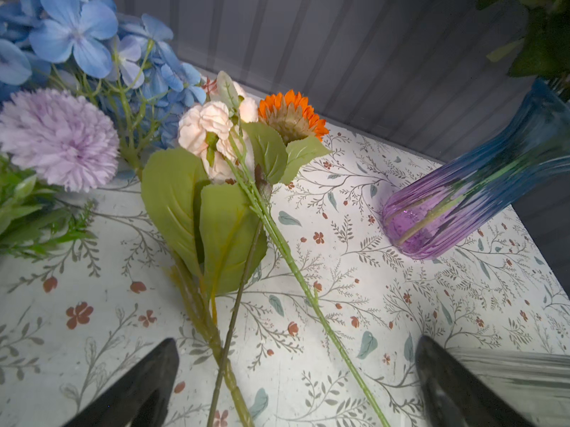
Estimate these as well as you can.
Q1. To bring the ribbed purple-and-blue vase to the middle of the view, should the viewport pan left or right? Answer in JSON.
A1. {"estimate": "right"}

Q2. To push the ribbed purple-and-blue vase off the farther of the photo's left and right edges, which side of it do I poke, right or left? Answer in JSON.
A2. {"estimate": "right"}

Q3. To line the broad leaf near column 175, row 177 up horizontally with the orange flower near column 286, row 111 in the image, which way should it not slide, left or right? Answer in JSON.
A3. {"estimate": "left"}

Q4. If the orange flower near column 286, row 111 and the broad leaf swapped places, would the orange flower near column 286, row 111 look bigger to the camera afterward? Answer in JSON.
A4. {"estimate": "yes"}

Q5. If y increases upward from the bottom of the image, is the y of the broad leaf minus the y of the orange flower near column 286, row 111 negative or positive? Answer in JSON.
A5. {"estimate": "negative"}

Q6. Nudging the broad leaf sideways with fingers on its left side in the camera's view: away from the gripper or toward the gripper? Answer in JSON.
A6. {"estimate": "toward the gripper"}

